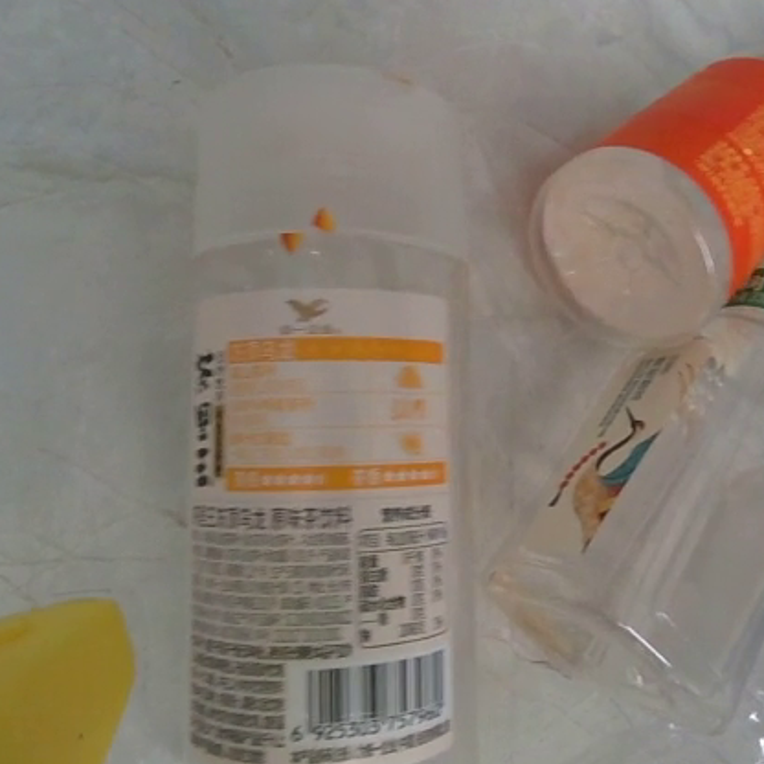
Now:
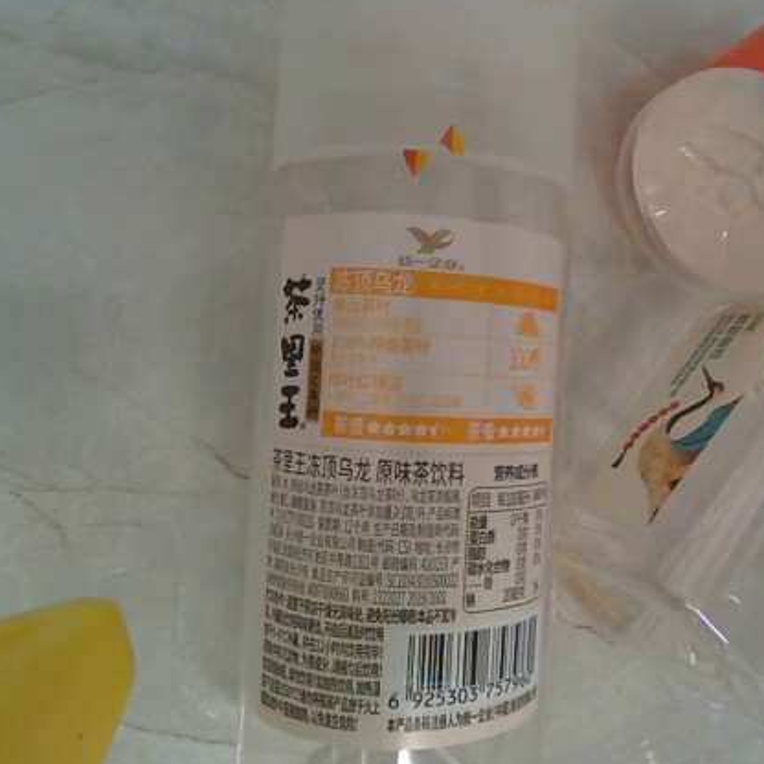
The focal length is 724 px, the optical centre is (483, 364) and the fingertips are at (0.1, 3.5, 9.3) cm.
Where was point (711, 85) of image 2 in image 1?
[599, 161]
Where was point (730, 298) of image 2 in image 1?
[642, 345]
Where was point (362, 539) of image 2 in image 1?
[261, 582]
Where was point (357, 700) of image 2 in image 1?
[264, 734]
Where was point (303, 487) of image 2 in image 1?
[214, 538]
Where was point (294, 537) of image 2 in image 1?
[209, 584]
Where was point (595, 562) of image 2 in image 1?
[542, 597]
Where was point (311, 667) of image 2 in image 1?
[225, 705]
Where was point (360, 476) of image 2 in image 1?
[258, 525]
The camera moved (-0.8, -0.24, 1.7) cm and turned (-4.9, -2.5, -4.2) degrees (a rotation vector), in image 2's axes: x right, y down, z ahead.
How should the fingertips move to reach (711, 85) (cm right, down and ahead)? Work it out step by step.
In image 1: (599, 161)
Lens distortion: small
Without the rotation = (599, 161) rotated by (4.9, 2.5, 4.2) degrees = (653, 101)
Disparity in x = 653 - 711 = -58 px
Pixels from centre = 653 - 483 = 170 px
Depth = (focal length · move right - pixels from centre · move ahead) / disparity = (724 · (-0.8) - 170 · 1.7) / (-58) = (-579.2 - 289) / (-58) = -868.2 / (-58) = 15.0 cm
Right of the camera = (x - centre x) · depth / focal length = (711 - 483) · 15.0 / 724 = 4.7 cm
Down from the camera = (y - centre y) · depth / focal length = (85 - 364) · 15.0 / 724 = -5.8 cm
From the fingertips = (right, down, depth) - fingertips = (4.7, -5.8, 15.0) - (0.1, 3.5, 9.3) = (4.6, -9.3, 5.7) cm
Between the fingers? no
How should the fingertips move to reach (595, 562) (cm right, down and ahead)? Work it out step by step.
In image 1: (542, 597)
Lens distortion: small
Without the rotation = (542, 597) rotated by (4.9, 2.5, 4.2) degrees = (557, 536)
Disparity in x = 557 - 595 = -38 px
Pixels from centre = 557 - 483 = 74 px
Depth = (focal length · move right - pixels from centre · move ahead) / disparity = (724 · (-0.8) - 74 · 1.7) / (-38) = (-579.2 - 125.8) / (-38) = -705 / (-38) = 18.6 cm
Right of the camera = (x - centre x) · depth / focal length = (595 - 483) · 18.6 / 724 = 2.9 cm
Down from the camera = (y - centre y) · depth / focal length = (562 - 364) · 18.6 / 724 = 5.1 cm
From the fingertips = (right, down, depth) - fingertips = (2.9, 5.1, 18.6) - (0.1, 3.5, 9.3) = (2.8, 1.6, 9.3) cm
Between the fingers? no
